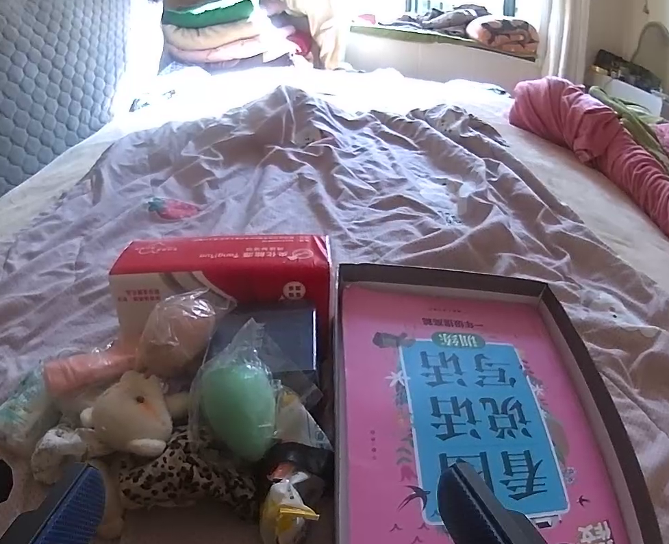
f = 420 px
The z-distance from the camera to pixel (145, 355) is 25.4 centimeters.
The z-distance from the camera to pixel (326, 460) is 23.4 centimeters.
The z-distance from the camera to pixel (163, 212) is 55.5 centimeters.
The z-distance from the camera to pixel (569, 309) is 42.1 centimeters.
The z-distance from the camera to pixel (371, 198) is 62.2 centimeters.
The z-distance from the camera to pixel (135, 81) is 131.5 centimeters.
